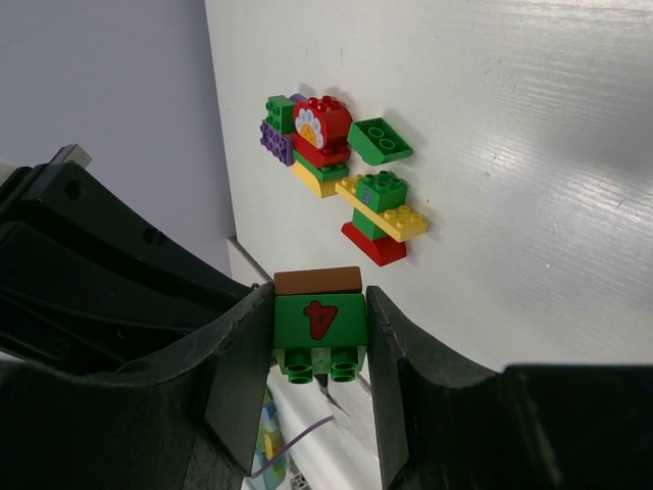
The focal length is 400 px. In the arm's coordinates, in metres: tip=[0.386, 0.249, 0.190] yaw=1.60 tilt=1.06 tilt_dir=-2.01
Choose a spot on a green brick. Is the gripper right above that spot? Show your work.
Green brick: at (382, 191)
Going straight down, the gripper lands at: (320, 292)
Gap right in the picture ~ -0.142 m, ignoring height (the point only appears right of the landing spot because of the viewpoint)
Gap up in the picture ~ -0.030 m, ignoring height (the point only appears above the landing spot because of the viewpoint)
Picture right, in the arm's axes = (cos(yaw), sin(yaw)) = (cos(1.60), sin(1.60)) = (-0.029, 1.000)
Picture up, in the arm's axes = (-sin(yaw), cos(yaw)) = (-1.000, -0.029)
Move = gap right * picture right + gap up * picture up = -0.142 * (-0.029, 1.000) + (-0.030) * (-1.000, -0.029) = (0.034, -0.141) m
Target = tip + move = (0.386, 0.249) + (0.034, -0.141) = (0.420, 0.108) m
Length of the move = sqrt(0.034**2 + (-0.141)**2) = 0.145 m
Lined up (within 0.02 m)? 0.145 >= 0.02, so no
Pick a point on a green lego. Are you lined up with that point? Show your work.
Green lego: at (372, 138)
Going straight down, the gripper lands at: (320, 292)
Gap right in the picture ~ -0.162 m, ignoring height (the point only appears right of the landing spot because of the viewpoint)
Gap up in the picture ~ 0.011 m
Picture right, in the arm's axes = (cos(yaw), sin(yaw)) = (cos(1.60), sin(1.60)) = (-0.029, 1.000)
Picture up, in the arm's axes = (-sin(yaw), cos(yaw)) = (-1.000, -0.029)
Move = gap right * picture right + gap up * picture up = -0.162 * (-0.029, 1.000) + 0.011 * (-1.000, -0.029) = (-0.006, -0.162) m
Target = tip + move = (0.386, 0.249) + (-0.006, -0.162) = (0.380, 0.087) m
Length of the move = sqrt((-0.006)**2 + (-0.162)**2) = 0.162 m
Lined up (within 0.02 m)? 0.162 >= 0.02, so no
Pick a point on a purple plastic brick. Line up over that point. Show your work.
Purple plastic brick: at (278, 143)
Going straight down, the gripper lands at: (320, 292)
Gap right in the picture ~ -0.306 m
Gap up in the picture ~ -0.018 m, ignoring height (the point only appears above the landing spot because of the viewpoint)
Picture right, in the arm's axes = (cos(yaw), sin(yaw)) = (cos(1.60), sin(1.60)) = (-0.029, 1.000)
Picture up, in the arm's axes = (-sin(yaw), cos(yaw)) = (-1.000, -0.029)
Move = gap right * picture right + gap up * picture up = -0.306 * (-0.029, 1.000) + (-0.018) * (-1.000, -0.029) = (0.027, -0.305) m
Target = tip + move = (0.386, 0.249) + (0.027, -0.305) = (0.413, -0.056) m
Length of the move = sqrt(0.027**2 + (-0.305)**2) = 0.306 m
Already lined up (within 0.02 m)? 0.306 >= 0.02, so no
